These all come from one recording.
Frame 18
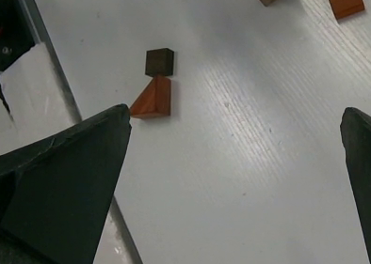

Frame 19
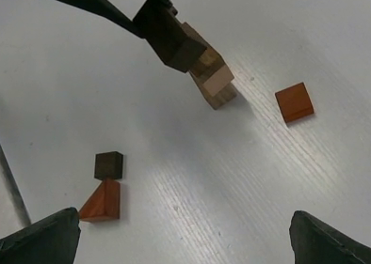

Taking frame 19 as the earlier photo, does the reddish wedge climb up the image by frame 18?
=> yes
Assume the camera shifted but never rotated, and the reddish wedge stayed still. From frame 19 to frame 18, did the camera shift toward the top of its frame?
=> no
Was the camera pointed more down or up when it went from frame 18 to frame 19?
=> up
